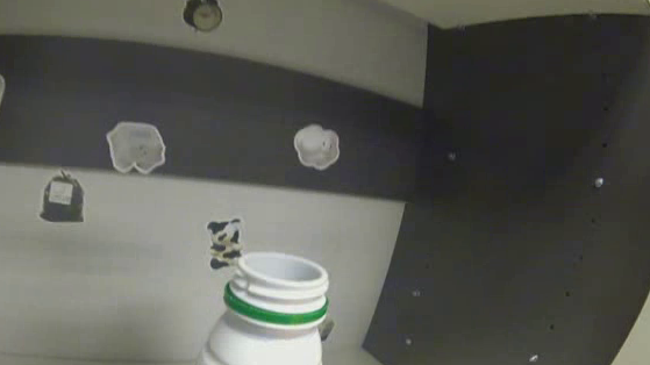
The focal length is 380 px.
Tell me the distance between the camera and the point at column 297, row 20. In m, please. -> ~0.317 m.
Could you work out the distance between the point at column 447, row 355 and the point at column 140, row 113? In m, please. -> ~0.382 m.
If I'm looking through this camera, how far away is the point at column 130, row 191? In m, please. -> ~0.271 m.
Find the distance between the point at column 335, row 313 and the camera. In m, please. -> ~0.412 m.
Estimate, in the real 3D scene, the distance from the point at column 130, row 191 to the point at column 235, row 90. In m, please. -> ~0.132 m.
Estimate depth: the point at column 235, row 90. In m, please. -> ~0.303 m.
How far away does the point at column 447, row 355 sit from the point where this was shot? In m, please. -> ~0.326 m.
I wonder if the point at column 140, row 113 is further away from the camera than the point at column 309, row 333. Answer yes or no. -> Yes.
